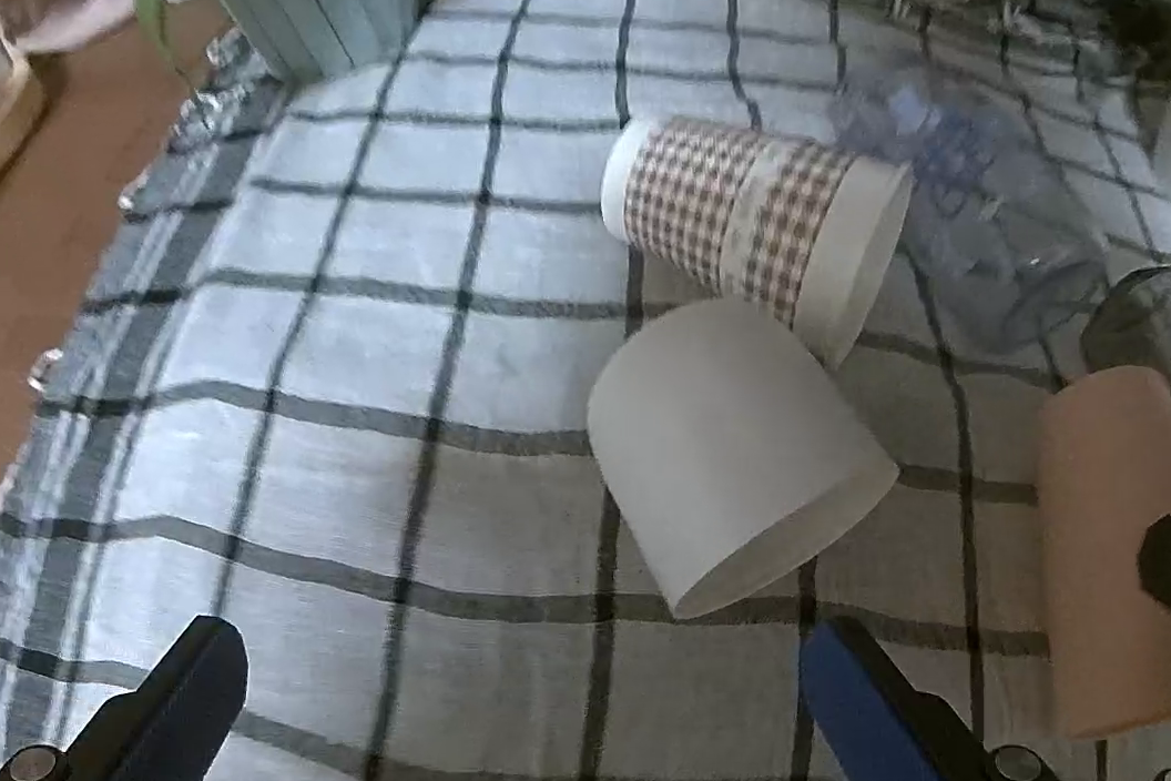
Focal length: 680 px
**Question:** Picture-wise, is the brown checked paper cup at <781, 223> up or down from the plain white paper cup at <737, 463>?
**Answer:** Up.

**Question:** Is a gripper opening of 2.6 cm too small to fit around the plain white paper cup at <737, 463>?
**Answer:** Yes.

**Question:** Does the brown checked paper cup at <781, 223> need to be pushed right or left to be horizontally centred in the photo?
**Answer:** Left.

